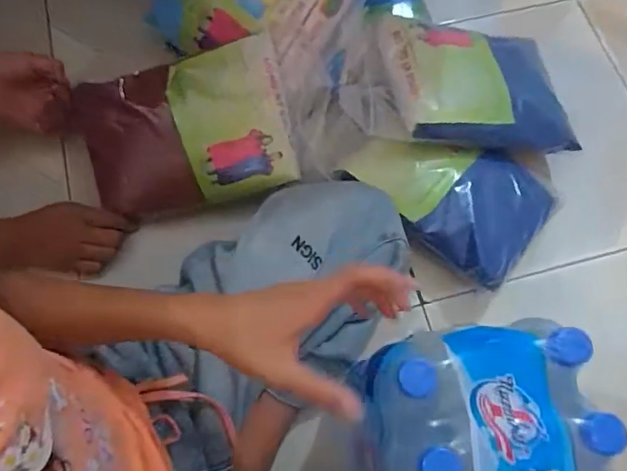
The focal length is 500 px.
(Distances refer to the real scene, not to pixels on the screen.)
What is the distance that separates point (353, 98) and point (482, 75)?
160 mm

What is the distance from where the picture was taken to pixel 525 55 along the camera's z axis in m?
0.668

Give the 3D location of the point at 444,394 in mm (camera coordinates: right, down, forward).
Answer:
(98, 119, 375)

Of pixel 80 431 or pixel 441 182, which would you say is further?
pixel 441 182

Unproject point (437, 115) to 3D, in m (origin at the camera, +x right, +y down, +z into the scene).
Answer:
(0.142, -0.138, 0.576)

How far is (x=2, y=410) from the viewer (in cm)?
20.8

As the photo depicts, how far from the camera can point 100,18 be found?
70.8 centimetres

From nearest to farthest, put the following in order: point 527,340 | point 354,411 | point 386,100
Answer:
point 354,411 → point 527,340 → point 386,100

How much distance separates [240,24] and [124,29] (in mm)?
214

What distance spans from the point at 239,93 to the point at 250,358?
0.361 m

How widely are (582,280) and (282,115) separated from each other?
1.412ft

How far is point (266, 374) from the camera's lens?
12.51 inches

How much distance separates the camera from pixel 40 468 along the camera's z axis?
0.219 m

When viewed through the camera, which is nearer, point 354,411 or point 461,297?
point 354,411

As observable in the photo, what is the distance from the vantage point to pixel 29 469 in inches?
8.38

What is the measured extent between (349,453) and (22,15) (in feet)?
2.439

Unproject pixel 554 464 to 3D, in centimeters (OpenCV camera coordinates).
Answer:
(17.2, 16.3, 35.9)

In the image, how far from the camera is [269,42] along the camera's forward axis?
1.939 feet

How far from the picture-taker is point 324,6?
59.2 cm

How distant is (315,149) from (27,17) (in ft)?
1.557

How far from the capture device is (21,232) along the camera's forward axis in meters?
0.601

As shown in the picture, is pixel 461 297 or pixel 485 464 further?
pixel 461 297

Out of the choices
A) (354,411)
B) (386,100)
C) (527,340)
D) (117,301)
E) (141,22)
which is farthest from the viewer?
(141,22)
